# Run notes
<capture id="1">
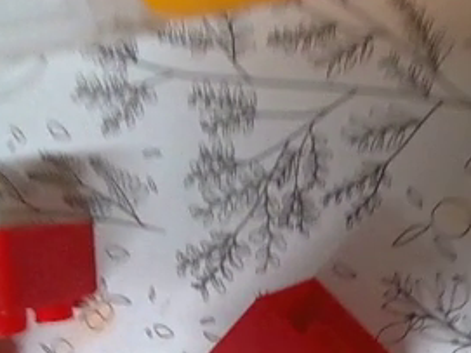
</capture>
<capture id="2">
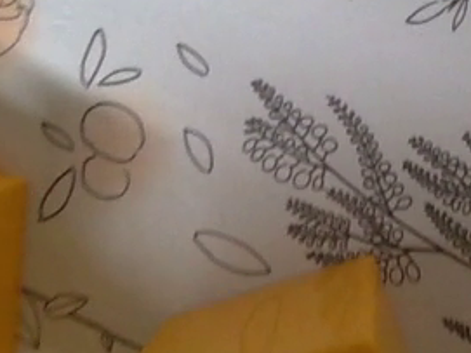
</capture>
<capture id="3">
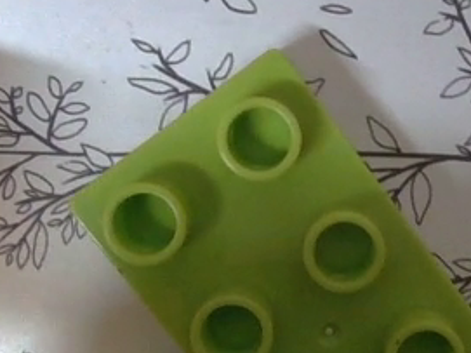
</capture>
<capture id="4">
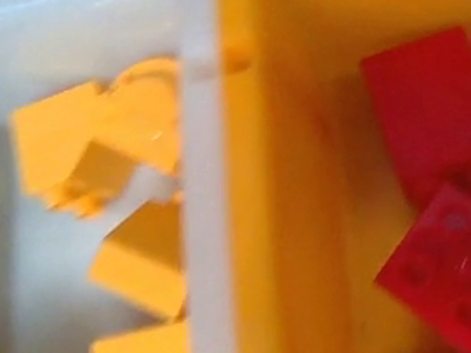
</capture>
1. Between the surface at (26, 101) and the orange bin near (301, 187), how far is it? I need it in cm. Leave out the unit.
11.3
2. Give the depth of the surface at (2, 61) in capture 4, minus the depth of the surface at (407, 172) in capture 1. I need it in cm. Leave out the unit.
6.0
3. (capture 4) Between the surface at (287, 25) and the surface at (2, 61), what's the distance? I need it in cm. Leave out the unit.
8.7
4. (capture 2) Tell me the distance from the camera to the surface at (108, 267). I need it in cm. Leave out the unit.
10.0
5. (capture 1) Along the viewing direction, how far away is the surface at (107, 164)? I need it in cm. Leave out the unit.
18.6
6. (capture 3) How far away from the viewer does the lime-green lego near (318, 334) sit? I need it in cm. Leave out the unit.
8.0
